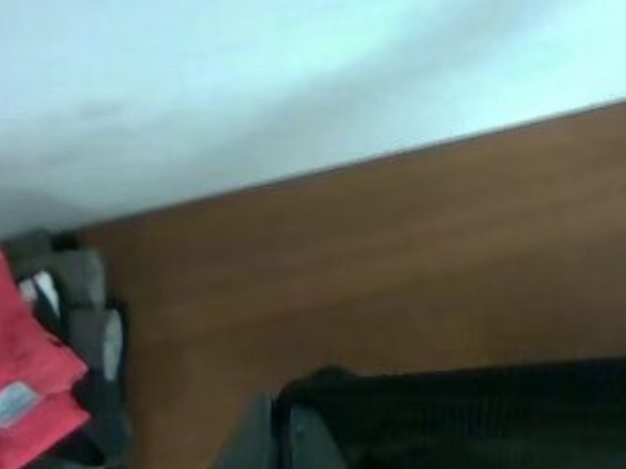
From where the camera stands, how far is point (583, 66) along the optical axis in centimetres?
62.9

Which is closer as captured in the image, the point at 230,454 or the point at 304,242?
the point at 230,454

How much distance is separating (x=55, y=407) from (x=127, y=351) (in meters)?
0.126

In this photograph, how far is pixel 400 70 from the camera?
22.31 inches

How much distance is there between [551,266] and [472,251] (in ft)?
0.251

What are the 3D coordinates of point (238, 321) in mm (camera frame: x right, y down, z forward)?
(-73, 84, 603)

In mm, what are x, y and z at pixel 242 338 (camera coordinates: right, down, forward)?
(-69, 99, 594)

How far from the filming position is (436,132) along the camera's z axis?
2.200ft

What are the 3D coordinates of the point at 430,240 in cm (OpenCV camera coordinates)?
(12.0, 0.5, 63.4)

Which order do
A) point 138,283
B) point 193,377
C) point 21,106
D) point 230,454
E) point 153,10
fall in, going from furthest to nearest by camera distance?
1. point 138,283
2. point 193,377
3. point 21,106
4. point 153,10
5. point 230,454

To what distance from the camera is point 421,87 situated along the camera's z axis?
59.6cm

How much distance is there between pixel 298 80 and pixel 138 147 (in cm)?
16.5

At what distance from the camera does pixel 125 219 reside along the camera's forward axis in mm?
664

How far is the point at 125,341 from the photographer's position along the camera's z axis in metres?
0.584

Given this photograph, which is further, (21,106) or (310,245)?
(310,245)

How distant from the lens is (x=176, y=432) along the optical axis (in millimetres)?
556

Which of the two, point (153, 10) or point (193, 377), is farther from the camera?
point (193, 377)

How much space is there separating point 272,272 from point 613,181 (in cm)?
37.2

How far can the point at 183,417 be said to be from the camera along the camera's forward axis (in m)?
0.562

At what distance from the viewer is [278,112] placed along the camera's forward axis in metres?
0.575

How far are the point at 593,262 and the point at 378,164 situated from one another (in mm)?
238

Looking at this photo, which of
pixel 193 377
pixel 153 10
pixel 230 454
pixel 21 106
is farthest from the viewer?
pixel 193 377

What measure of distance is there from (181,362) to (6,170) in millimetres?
244
